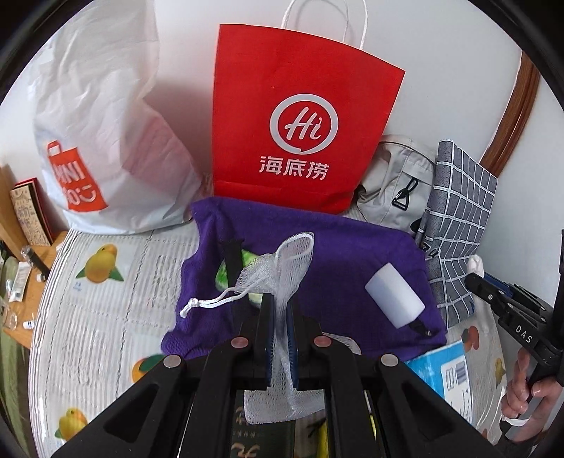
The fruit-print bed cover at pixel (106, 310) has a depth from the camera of 0.198 m.
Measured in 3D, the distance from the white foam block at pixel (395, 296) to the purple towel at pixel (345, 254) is 0.107 m.
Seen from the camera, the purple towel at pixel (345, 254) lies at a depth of 0.321 m.
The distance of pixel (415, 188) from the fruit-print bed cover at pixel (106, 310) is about 0.509 m.
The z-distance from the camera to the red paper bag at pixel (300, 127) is 0.237 m.
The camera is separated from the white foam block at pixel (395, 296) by 0.235 m.
